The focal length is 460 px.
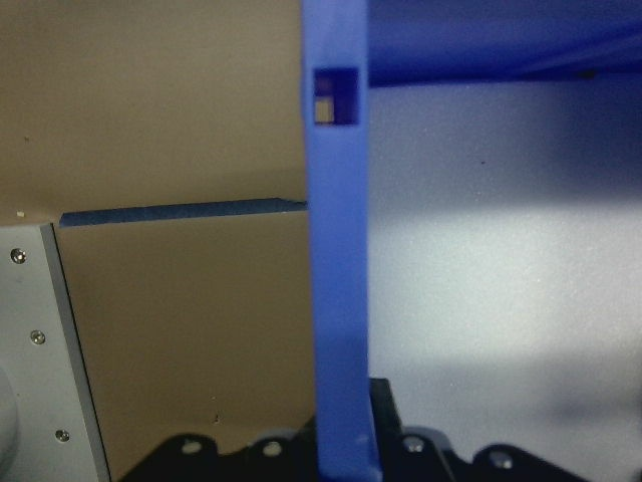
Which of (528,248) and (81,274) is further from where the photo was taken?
(81,274)

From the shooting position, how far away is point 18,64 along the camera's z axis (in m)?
0.297

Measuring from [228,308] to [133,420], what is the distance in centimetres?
12.1

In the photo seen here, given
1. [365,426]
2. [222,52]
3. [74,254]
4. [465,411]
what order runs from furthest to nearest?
1. [74,254]
2. [222,52]
3. [465,411]
4. [365,426]

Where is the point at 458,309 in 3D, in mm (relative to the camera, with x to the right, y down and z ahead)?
(66, 34, 228)

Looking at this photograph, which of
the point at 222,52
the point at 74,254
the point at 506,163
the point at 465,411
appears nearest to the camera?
the point at 506,163

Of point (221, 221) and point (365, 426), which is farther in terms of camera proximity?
point (221, 221)

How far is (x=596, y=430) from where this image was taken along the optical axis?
242 millimetres

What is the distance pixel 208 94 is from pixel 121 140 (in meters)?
0.066

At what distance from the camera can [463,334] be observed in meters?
0.231

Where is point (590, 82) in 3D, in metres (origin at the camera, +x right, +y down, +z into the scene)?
(0.118, -0.070, 0.205)

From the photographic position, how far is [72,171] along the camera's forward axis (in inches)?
12.27

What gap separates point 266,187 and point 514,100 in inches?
6.36

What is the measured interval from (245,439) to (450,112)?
27.9 cm

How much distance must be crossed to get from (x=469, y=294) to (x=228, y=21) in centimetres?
21.5

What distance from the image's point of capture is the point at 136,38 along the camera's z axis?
289 millimetres

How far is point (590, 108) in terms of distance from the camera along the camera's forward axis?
0.207 meters

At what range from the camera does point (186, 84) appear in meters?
0.295

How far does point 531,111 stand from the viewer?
207 mm

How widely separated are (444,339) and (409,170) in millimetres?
87

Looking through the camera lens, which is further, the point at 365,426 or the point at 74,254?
the point at 74,254

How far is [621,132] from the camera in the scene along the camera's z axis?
21.0 centimetres

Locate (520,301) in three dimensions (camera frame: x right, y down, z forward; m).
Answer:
(0.095, 0.030, 0.227)
